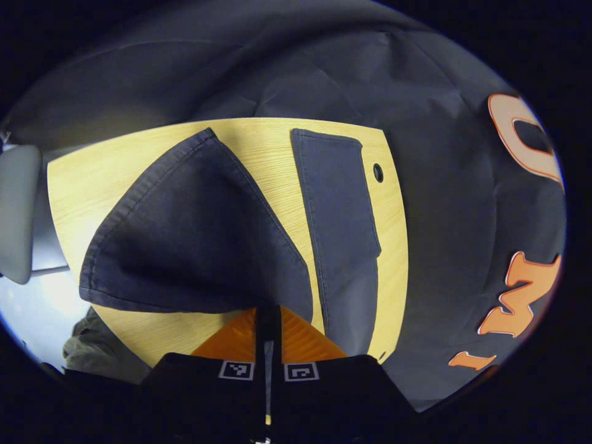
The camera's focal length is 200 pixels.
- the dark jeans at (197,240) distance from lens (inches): 7.8
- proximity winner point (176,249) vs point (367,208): point (176,249)
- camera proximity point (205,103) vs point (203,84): point (203,84)
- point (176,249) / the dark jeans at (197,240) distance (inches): 1.0
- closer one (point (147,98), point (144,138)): point (144,138)
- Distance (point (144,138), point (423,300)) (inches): 38.5
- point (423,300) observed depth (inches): 24.9
